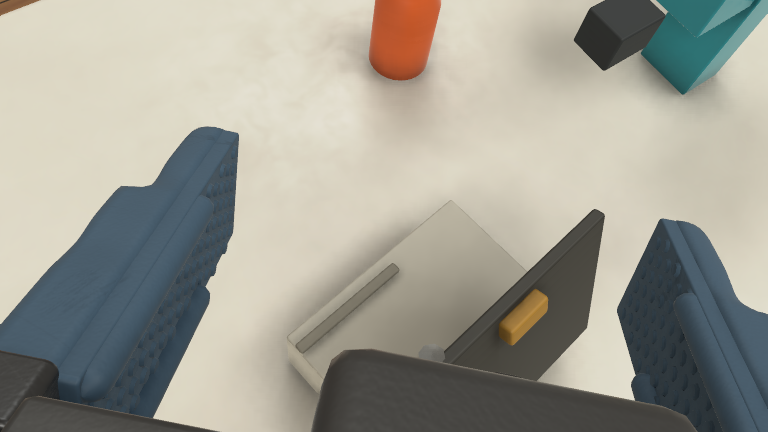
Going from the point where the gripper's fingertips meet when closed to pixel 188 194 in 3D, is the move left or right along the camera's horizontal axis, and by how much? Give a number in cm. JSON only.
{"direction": "left", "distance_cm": 4.9}

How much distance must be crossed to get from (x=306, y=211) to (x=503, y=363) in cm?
23.6

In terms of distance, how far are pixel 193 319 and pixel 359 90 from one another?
50.3cm

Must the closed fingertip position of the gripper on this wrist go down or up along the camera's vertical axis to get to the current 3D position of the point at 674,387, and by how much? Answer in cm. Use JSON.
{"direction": "down", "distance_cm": 3.0}

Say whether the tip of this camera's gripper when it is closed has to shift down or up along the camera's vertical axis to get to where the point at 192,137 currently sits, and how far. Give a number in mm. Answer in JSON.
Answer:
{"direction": "up", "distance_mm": 19}

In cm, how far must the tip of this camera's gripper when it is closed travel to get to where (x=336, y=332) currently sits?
30.7

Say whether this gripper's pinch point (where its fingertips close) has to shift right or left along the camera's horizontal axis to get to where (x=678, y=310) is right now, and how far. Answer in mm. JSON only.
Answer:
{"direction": "right", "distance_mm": 43}

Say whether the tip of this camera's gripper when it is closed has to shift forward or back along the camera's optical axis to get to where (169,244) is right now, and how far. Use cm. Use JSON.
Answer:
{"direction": "back", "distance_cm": 4.5}

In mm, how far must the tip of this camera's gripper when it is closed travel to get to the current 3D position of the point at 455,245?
334

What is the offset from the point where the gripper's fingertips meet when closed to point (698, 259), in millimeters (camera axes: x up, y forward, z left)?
(-7, -21, -51)

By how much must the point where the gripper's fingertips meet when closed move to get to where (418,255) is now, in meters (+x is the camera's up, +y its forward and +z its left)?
(-0.026, 0.325, -0.012)

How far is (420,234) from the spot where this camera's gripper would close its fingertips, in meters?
0.333

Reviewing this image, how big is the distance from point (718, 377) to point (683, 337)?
0.019 meters

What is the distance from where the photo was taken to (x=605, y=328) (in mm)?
537

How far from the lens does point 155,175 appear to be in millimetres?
557

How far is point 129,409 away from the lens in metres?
0.110

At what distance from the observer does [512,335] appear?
34.1cm

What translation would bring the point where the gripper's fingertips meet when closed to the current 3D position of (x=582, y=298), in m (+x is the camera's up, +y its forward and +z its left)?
(-0.049, 0.263, -0.111)

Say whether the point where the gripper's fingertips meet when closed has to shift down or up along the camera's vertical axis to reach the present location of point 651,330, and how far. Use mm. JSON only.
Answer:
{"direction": "down", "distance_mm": 22}

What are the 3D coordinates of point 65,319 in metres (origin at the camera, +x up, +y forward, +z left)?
(-0.014, 0.094, 0.044)
